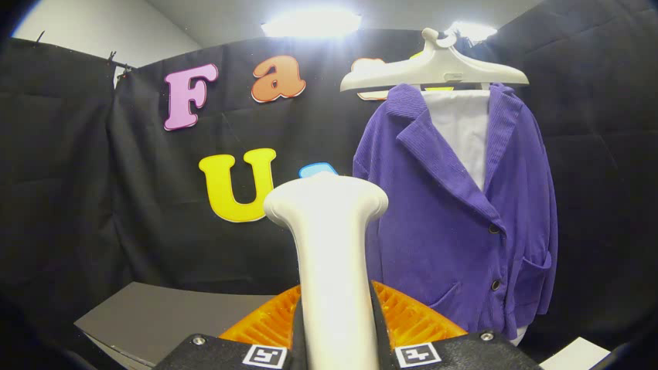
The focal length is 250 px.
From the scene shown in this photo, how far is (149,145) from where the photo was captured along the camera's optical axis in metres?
0.846

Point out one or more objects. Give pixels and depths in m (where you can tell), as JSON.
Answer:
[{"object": "cream hanger", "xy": [434, 70]}, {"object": "white sheet", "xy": [573, 359]}, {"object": "white shirt", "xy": [469, 127], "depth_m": 0.362}, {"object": "white garment steamer", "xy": [334, 273], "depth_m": 0.118}, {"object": "purple corduroy jacket", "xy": [458, 212], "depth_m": 0.345}]

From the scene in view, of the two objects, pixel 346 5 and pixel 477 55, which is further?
pixel 346 5

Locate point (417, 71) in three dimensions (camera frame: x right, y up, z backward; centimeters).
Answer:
(15.2, 22.5, -37.8)

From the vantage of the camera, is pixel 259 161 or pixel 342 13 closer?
pixel 259 161

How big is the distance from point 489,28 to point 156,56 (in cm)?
374.7

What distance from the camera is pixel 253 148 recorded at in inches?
37.16

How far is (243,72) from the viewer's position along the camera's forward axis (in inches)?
36.35

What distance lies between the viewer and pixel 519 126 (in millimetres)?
334

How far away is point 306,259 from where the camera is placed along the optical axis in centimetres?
13.1

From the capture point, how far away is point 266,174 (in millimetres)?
949

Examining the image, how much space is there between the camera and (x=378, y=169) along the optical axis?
1.225ft

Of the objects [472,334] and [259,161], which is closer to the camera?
[472,334]

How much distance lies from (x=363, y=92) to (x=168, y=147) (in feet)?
2.781

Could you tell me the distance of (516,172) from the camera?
33.7 centimetres

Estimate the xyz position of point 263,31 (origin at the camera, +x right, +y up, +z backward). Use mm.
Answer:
(-796, 2048, -2375)

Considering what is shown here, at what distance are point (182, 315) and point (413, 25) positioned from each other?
3.471 meters

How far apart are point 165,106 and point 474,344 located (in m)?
1.176
